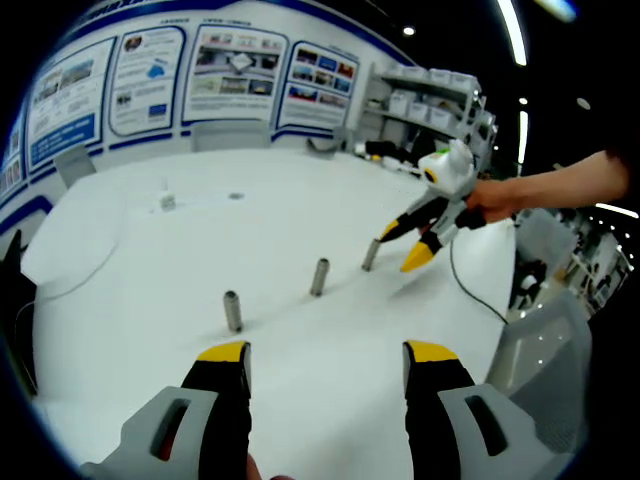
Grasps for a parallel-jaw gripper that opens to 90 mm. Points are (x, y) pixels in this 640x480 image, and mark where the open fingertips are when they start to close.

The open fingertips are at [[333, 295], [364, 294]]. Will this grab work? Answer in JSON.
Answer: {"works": false, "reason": "misses"}

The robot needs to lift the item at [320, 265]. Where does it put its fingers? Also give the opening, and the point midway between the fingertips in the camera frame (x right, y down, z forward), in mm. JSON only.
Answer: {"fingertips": [[306, 281], [332, 278]], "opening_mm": 35, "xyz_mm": [-4, 44, 265]}

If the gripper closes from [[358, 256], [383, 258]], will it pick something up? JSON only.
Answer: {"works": true}

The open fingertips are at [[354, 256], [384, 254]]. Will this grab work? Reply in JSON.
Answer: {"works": true}

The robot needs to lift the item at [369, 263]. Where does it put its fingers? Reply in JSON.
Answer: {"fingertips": [[361, 252], [380, 259]]}

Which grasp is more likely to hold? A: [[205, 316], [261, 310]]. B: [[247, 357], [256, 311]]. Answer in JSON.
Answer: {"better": "A", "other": "slips"}

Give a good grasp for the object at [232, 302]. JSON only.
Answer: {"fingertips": [[221, 333], [244, 297]]}

